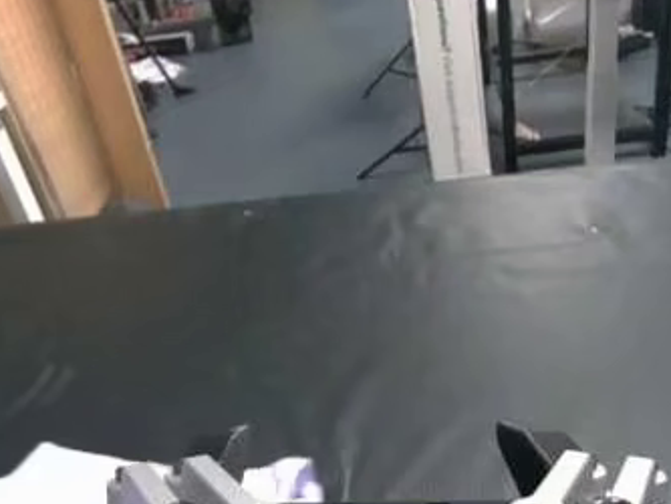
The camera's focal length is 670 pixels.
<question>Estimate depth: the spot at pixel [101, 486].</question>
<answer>33.6 centimetres.</answer>
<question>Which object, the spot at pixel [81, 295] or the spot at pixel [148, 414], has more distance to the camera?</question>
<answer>The spot at pixel [81, 295].</answer>
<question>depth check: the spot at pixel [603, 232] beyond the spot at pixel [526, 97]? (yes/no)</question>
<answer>No.</answer>
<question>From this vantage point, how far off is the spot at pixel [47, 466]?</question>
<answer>35.6 centimetres.</answer>
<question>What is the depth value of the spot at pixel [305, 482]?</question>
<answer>31.9 centimetres.</answer>
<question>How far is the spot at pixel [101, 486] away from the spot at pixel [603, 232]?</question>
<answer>35.5 centimetres.</answer>
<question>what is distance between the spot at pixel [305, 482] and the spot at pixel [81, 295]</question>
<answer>28.4 centimetres.</answer>
